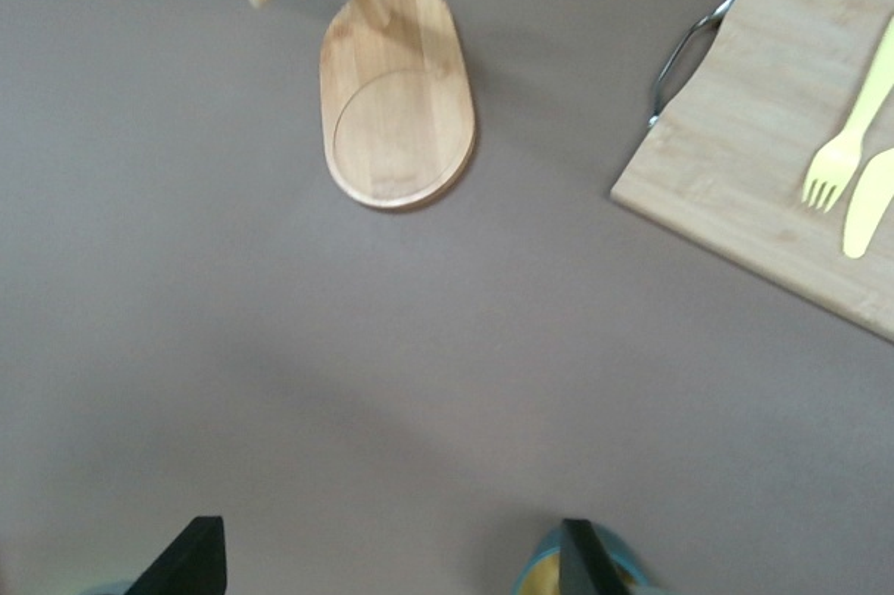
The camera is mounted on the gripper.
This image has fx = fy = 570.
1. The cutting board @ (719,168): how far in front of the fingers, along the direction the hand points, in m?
0.261 m
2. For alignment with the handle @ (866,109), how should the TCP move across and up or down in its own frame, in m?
0.305 m to the right, then 0.196 m up
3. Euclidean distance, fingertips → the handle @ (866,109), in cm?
43.2 cm
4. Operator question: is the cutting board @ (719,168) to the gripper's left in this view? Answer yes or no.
no
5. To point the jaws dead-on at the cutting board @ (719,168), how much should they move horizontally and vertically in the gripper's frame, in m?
0.221 m to the right, then 0.162 m up
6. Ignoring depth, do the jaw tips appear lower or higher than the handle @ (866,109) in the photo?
lower
